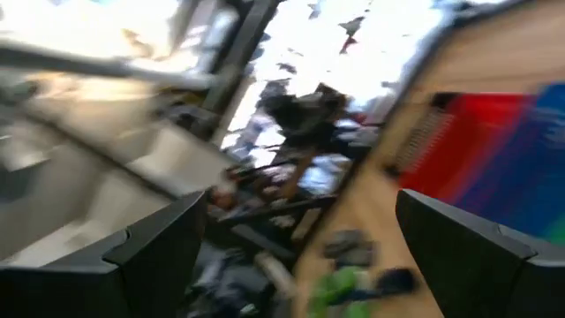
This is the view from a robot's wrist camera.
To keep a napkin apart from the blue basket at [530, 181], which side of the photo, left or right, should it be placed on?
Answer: left
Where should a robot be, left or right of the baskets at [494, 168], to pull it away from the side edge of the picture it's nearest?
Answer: left
